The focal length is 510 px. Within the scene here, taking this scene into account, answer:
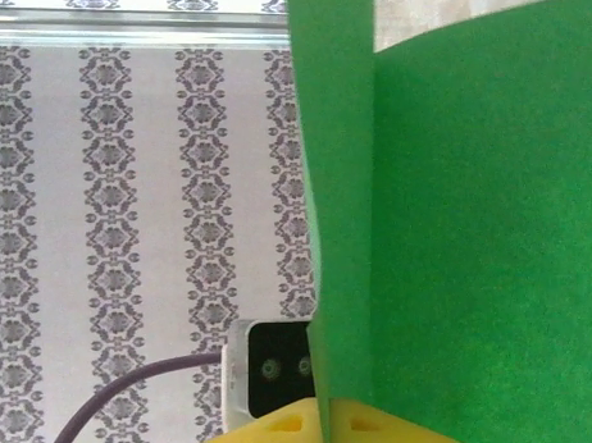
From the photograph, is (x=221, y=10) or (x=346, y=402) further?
(x=221, y=10)

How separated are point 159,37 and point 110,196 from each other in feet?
0.81

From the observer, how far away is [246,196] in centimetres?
76.2

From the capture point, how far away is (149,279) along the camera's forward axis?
2.391 ft

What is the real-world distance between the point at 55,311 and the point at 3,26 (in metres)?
0.40

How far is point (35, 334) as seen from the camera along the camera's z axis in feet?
2.29

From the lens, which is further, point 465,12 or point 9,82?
point 9,82

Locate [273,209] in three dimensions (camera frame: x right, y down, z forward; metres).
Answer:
(-0.033, -0.018, 0.765)

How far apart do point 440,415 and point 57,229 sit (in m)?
0.69

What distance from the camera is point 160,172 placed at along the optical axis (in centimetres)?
74.9

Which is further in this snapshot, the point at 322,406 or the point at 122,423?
the point at 122,423

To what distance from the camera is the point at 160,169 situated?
749 millimetres

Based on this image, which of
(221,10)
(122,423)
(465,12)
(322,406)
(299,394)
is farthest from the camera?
(221,10)

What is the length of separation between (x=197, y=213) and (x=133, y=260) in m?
0.11

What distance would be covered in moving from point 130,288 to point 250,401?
1.812ft

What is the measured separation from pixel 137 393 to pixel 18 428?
15.8cm

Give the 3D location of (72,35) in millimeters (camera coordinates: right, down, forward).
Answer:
(-317, -264, 734)

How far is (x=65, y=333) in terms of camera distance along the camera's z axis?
703mm

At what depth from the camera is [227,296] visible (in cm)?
74.1

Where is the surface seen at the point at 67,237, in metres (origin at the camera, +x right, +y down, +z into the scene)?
(-0.320, 0.023, 0.719)

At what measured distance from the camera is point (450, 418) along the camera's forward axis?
13.5cm

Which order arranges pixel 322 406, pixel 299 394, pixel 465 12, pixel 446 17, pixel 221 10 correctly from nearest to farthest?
pixel 322 406, pixel 299 394, pixel 465 12, pixel 446 17, pixel 221 10

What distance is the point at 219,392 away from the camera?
72.2cm
